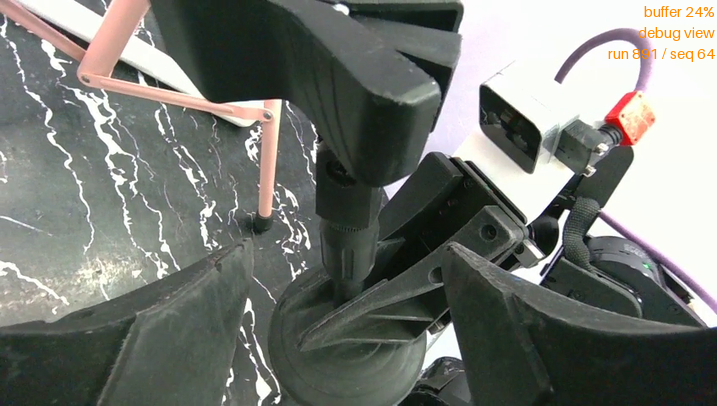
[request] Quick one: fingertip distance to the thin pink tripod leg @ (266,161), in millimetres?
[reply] 193
